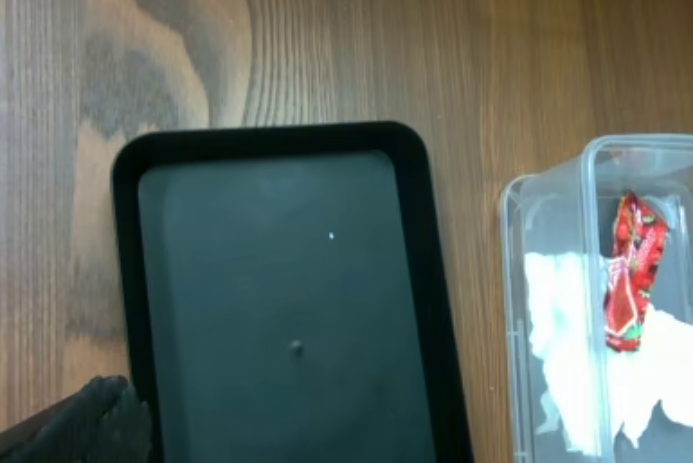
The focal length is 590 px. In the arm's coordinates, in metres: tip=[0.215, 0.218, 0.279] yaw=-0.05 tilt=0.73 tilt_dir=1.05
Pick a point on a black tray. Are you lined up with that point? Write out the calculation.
Black tray: at (290, 326)
Spot straight below the gripper: (244, 332)
Gap right in the image: about 0.029 m
Gap up in the image: about 0.003 m
Image right, in the arm's axes = (cos(yaw), sin(yaw)) = (cos(-0.05), sin(-0.05)) = (0.999, -0.050)
Image up, in the arm's axes = (-sin(yaw), cos(yaw)) = (0.050, 0.999)
Move = gap right * image right + gap up * image up = 0.029 * (0.999, -0.050) + 0.003 * (0.050, 0.999) = (0.029, 0.002) m
Target = tip + move = (0.215, 0.218) + (0.029, 0.002) = (0.244, 0.220) m
Length of the move = sqrt(0.029^2 + 0.002^2) = 0.029 m
Lined up (within 0.02 m)? 0.029 >= 0.02, so no
